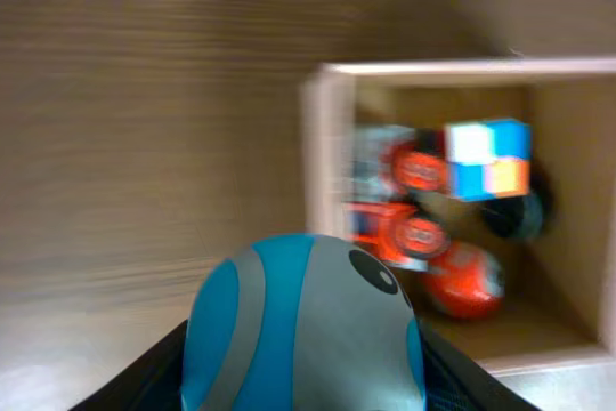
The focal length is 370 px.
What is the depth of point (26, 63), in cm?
25.4
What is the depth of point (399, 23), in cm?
28.0
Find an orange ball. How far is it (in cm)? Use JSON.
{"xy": [462, 277], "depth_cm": 27.4}
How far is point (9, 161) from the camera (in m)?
0.265
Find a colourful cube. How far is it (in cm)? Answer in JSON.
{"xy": [488, 144], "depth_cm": 25.3}
